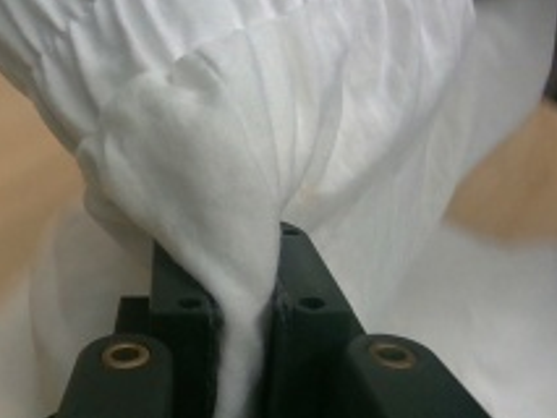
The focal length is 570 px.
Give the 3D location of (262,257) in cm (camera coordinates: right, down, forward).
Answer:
(-0.3, 0.8, 9.0)

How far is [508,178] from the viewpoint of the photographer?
1.394 feet

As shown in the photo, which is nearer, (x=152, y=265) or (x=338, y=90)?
(x=152, y=265)

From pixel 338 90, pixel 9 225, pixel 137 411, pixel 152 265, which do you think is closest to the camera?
pixel 137 411

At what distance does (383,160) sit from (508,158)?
1.101ft

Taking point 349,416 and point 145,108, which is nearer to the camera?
point 349,416

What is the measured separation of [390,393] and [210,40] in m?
0.069

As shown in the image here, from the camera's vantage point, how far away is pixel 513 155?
1.472 feet

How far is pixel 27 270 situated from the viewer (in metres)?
0.262

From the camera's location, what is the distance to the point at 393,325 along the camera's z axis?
0.302 m

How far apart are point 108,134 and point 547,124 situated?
1.517ft

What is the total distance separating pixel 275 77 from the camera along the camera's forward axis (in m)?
0.107

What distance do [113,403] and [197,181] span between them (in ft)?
0.131

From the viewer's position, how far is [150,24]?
0.101 m

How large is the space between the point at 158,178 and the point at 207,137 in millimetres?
11

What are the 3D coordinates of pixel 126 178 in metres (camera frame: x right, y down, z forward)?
(-0.026, -0.005, 0.093)

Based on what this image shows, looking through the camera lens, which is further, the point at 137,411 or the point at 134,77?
the point at 134,77

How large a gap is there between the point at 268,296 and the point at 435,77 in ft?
0.280

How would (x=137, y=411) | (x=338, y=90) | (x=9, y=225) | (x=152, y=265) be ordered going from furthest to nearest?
(x=9, y=225) > (x=338, y=90) > (x=152, y=265) > (x=137, y=411)

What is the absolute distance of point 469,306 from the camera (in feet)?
1.072

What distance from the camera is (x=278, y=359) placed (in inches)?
3.10

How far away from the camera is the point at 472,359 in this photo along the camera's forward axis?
30.1 centimetres

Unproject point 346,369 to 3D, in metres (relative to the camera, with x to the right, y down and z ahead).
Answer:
(0.008, 0.020, 0.071)
